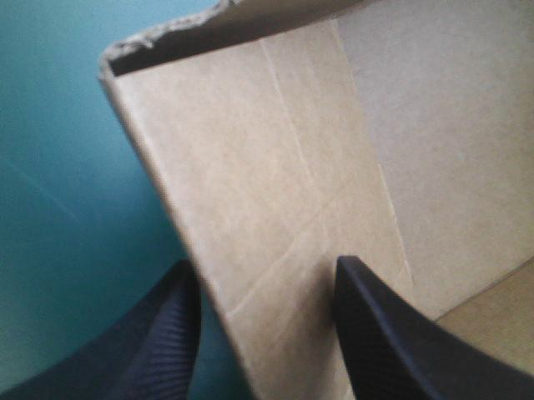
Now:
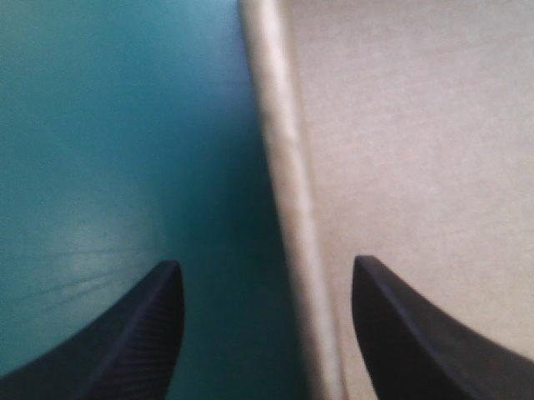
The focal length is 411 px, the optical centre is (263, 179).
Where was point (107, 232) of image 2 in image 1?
[65, 230]
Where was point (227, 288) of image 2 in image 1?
[140, 255]
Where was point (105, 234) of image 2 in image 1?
[63, 231]
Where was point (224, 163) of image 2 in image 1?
[134, 184]
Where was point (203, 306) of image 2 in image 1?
[126, 268]
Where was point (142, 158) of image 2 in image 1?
[85, 185]
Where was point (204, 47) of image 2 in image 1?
[119, 125]
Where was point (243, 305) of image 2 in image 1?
[150, 264]
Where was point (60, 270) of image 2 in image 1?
[34, 256]
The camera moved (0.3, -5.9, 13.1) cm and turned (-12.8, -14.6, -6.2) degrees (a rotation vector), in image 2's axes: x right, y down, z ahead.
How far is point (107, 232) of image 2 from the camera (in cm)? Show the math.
Same point in image 1: (65, 230)
Lens distortion: small
Without the rotation = (65, 230) rotated by (12.8, 14.6, 6.2) degrees = (183, 122)
Disparity in y = 122 - 232 = -110 px
Pixels from centre = 122 - 179 = -57 px
Depth = (focal length · move down - pixels from centre · move ahead) / disparity = (411 · (-5.9) - (-57) · 13.1) / (-110) = (-2424.9 - (-746.7)) / (-110) = -1678.2 / (-110) = 15.3 cm
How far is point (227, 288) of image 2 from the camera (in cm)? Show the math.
Same point in image 1: (140, 255)
Lens distortion: small
Without the rotation = (140, 255) rotated by (12.8, 14.6, 6.2) degrees = (247, 153)
Disparity in y = 153 - 288 = -135 px
Pixels from centre = 153 - 179 = -26 px
Depth = (focal length · move down - pixels from centre · move ahead) / disparity = (411 · (-5.9) - (-26) · 13.1) / (-135) = (-2424.9 - (-340.6)) / (-135) = -2084.3 / (-135) = 15.4 cm
